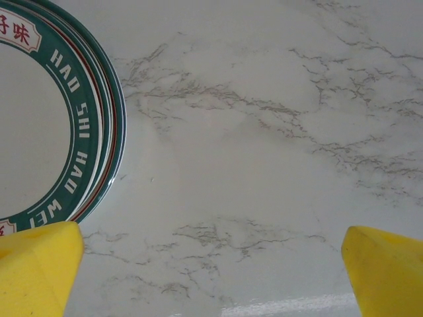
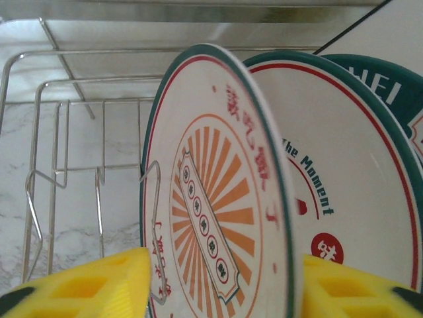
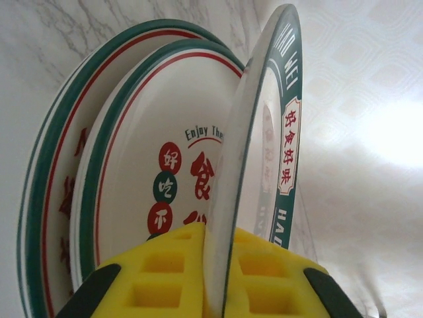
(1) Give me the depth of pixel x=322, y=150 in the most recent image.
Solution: Pixel x=322, y=150 in the most recent image sits about 357 millimeters away.
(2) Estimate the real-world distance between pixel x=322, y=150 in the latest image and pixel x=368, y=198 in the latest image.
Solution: 102 millimeters or so.
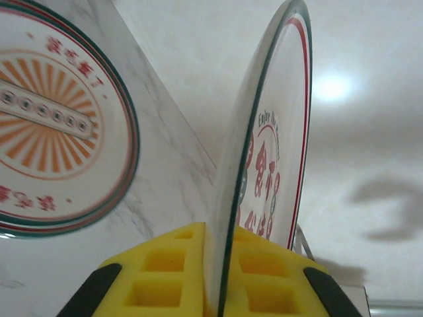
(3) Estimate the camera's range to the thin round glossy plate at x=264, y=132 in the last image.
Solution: Around 136 millimeters.
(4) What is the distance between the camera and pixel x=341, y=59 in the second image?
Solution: Somewhere near 138 millimeters.
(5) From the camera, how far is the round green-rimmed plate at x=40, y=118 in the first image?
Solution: About 195 millimeters.
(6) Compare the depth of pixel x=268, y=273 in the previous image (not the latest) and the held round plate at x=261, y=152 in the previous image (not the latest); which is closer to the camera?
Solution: Pixel x=268, y=273 in the previous image (not the latest), it seems.
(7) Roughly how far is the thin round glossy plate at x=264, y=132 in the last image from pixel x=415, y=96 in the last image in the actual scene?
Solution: It comes to 349 millimeters.
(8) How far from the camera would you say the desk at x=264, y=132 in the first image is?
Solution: The desk at x=264, y=132 in the first image sits about 220 millimeters away.
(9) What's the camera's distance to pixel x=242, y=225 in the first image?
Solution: Roughly 225 millimeters from the viewpoint.
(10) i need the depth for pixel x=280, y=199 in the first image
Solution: Roughly 223 millimeters from the viewpoint.
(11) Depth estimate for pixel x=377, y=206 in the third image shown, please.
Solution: Approximately 372 millimeters.
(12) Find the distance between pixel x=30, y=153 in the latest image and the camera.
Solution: Estimated at 201 millimeters.
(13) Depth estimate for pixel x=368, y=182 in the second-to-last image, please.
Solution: 355 millimeters, roughly.
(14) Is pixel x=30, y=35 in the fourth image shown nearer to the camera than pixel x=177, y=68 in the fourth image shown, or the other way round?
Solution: The closer one is pixel x=30, y=35 in the fourth image shown.
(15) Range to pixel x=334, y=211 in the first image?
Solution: 223 millimeters or so.
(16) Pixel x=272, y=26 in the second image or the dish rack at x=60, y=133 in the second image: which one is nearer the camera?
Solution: Pixel x=272, y=26 in the second image sits closer.
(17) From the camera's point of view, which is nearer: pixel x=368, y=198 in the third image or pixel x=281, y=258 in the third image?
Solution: Pixel x=281, y=258 in the third image, I think.
